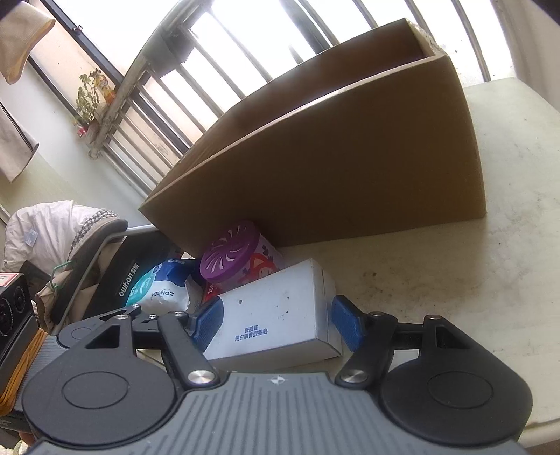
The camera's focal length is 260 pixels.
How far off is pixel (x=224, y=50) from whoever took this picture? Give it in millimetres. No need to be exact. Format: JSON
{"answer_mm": 641}
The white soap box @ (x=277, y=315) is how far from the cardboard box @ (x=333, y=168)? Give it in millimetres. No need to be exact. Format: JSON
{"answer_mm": 96}
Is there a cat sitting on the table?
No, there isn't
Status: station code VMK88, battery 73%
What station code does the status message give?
The station code is VMK88.
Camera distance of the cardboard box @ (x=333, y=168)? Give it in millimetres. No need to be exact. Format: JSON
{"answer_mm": 159}
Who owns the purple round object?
I can't tell from the photo who owns it.
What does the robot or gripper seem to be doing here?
Picking up small items
